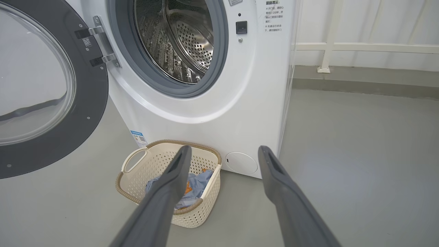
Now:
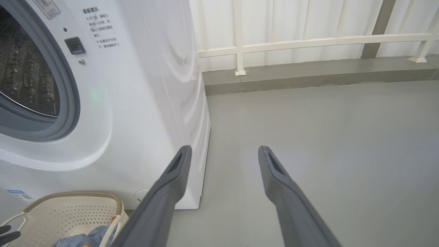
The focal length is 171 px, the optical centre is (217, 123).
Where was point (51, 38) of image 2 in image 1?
[225, 20]
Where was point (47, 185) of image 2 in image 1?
[164, 132]
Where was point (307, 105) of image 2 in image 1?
[397, 115]
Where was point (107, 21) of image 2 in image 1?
[281, 12]
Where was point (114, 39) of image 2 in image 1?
[280, 25]
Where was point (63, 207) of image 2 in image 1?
[170, 151]
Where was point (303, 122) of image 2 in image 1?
[391, 132]
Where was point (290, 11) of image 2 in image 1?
[396, 12]
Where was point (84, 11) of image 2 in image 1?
[267, 2]
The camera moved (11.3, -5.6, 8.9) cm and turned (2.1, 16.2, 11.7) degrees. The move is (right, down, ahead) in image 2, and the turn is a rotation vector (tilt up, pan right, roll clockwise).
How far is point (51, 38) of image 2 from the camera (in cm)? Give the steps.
Same point in image 1: (225, 20)
Lens distortion: too large to triangulate
Depth by eye ≈ 22.0 cm
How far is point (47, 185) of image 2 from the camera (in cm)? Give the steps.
Same point in image 1: (164, 132)
Lens distortion: too large to triangulate
Depth by eye ≈ 41.8 cm
